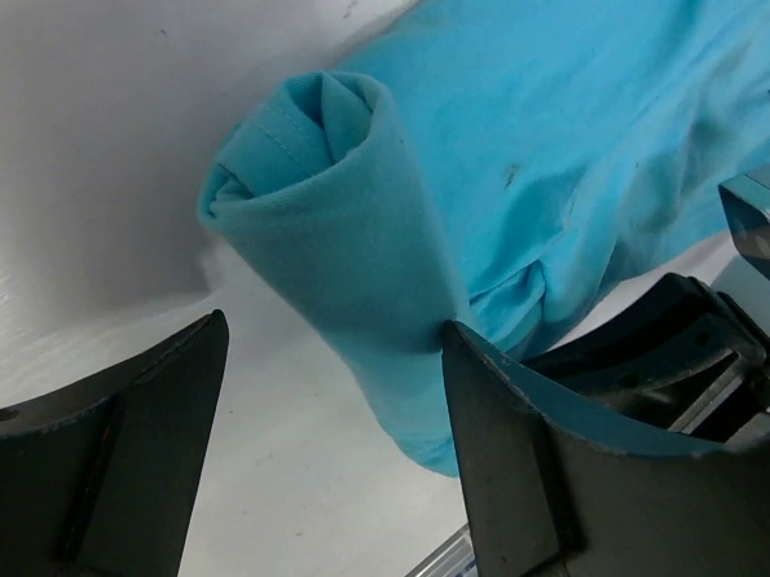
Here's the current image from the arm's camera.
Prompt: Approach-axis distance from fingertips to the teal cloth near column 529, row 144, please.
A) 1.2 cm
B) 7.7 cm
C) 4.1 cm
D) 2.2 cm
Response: B

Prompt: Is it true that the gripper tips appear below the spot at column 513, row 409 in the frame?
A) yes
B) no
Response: B

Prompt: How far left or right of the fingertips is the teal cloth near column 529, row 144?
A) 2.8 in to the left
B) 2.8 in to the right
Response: B

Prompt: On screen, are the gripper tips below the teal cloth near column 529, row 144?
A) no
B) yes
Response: B

